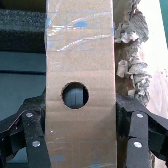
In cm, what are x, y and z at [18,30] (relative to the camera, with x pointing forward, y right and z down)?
(31.4, -11.4, -9.2)

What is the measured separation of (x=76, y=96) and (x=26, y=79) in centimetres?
28.6

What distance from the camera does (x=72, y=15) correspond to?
140 mm

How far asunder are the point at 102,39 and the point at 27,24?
222 millimetres

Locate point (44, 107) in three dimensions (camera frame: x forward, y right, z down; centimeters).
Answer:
(12.8, -2.8, 1.7)

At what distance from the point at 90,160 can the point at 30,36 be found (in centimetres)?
26.0

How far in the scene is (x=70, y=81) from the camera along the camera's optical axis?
0.14m

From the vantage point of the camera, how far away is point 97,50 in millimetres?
139

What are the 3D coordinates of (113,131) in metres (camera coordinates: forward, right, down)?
(0.135, 0.021, 0.034)

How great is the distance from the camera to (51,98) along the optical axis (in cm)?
13.2

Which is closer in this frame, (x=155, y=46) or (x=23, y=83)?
(x=23, y=83)

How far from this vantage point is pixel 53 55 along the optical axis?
0.14 m

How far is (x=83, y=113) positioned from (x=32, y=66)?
0.922 feet

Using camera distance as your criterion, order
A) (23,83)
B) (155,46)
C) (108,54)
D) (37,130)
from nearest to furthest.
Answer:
(37,130), (108,54), (23,83), (155,46)

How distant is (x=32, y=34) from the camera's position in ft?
1.06

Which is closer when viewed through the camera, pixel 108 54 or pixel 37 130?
pixel 37 130

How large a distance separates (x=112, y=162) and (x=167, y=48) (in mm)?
1089

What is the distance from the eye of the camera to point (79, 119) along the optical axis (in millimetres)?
133

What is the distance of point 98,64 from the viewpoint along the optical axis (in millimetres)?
138

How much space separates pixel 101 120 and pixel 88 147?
21 millimetres

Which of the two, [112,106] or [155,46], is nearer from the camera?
[112,106]

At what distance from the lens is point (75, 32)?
0.14 m

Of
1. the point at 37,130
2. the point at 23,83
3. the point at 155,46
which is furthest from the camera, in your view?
the point at 155,46
